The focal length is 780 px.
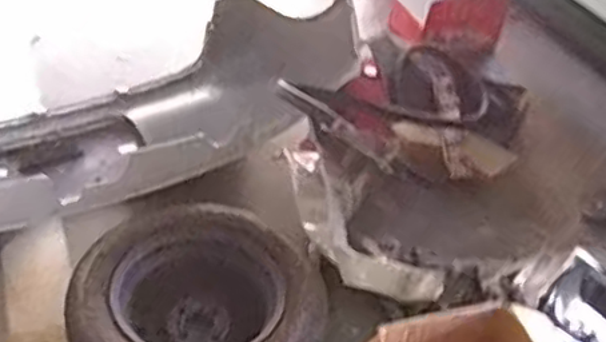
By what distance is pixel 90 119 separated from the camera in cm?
215.1

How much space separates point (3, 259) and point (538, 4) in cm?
174.0

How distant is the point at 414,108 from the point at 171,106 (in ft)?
2.245

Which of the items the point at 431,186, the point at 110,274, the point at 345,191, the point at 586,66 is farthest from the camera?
the point at 586,66

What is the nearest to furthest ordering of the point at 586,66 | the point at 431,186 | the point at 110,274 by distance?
the point at 110,274, the point at 431,186, the point at 586,66

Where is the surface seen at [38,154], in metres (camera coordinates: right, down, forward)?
(-0.677, -0.041, 2.012)

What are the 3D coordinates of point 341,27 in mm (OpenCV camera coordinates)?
(100, -373, 2050)

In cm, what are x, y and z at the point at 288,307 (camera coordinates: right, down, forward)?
(-2.7, 27.1, 153.0)

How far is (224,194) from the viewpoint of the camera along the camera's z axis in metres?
1.895

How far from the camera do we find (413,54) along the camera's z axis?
2.237 metres

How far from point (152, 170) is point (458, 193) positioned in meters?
0.768

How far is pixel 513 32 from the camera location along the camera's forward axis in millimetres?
2547

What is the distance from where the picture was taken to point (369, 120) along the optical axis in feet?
7.162

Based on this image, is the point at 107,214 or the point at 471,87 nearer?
the point at 107,214

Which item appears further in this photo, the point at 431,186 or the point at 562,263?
the point at 431,186

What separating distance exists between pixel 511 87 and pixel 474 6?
0.291 meters

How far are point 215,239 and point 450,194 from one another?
2.108ft

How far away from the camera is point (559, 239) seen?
6.809ft

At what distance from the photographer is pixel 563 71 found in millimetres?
2441

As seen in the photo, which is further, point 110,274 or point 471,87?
point 471,87

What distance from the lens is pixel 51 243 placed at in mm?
1792

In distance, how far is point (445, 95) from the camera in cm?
217.4

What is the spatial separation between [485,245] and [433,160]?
28.0cm
